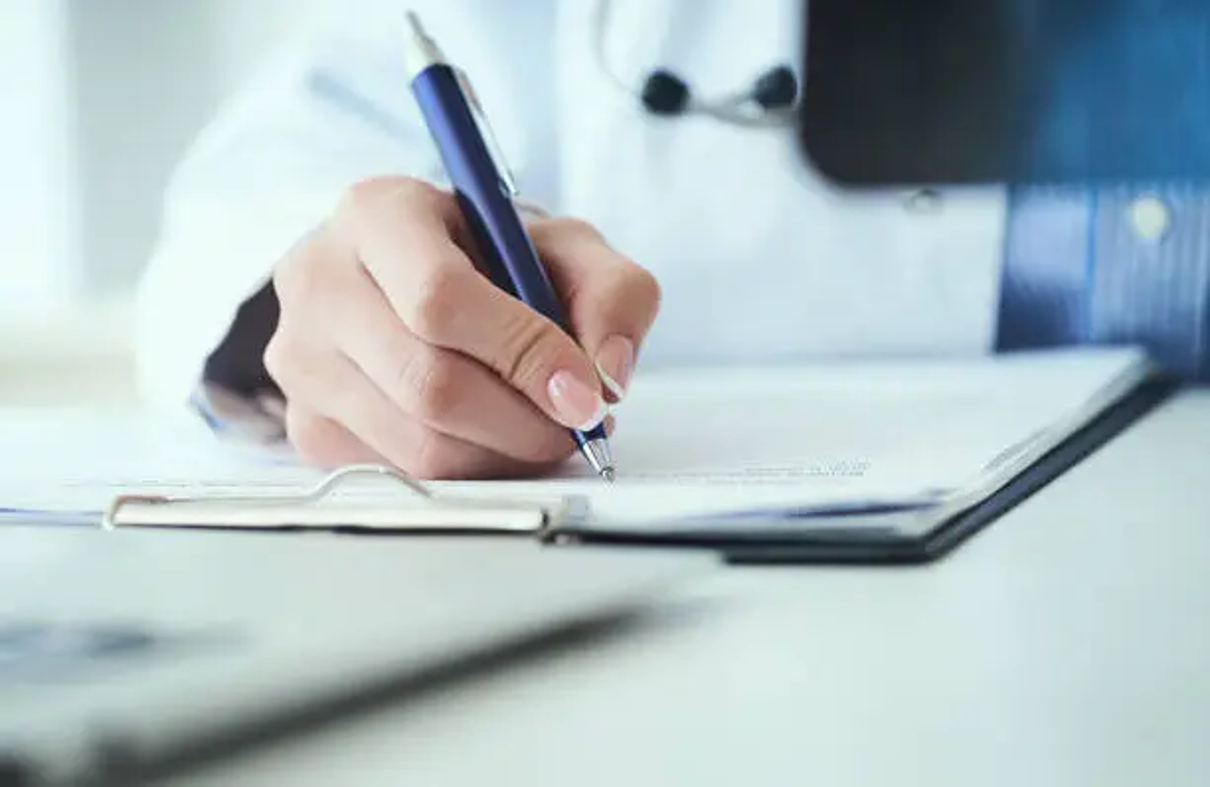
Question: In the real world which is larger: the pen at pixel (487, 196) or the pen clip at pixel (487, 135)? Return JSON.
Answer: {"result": "pen"}

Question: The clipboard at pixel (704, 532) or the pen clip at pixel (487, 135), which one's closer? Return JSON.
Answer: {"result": "clipboard"}

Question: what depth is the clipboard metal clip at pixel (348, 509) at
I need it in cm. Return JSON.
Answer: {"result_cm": 44.7}

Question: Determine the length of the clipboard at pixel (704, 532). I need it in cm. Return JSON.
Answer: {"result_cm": 24.9}

